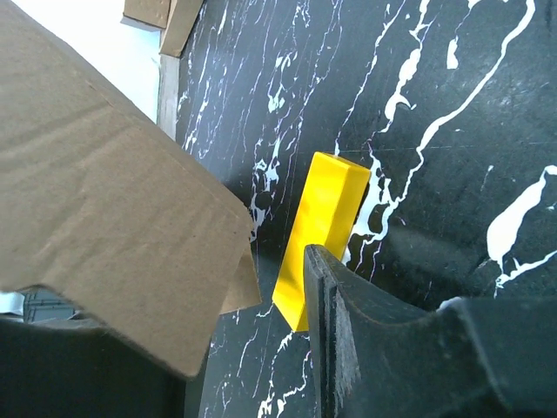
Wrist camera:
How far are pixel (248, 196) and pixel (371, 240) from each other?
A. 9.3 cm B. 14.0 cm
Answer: B.
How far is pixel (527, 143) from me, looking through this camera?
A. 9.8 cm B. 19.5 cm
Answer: A.
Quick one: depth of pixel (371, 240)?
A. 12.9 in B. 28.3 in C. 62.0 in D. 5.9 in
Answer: D.
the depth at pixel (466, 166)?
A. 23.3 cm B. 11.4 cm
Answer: B.
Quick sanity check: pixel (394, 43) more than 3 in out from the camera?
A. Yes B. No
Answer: A.
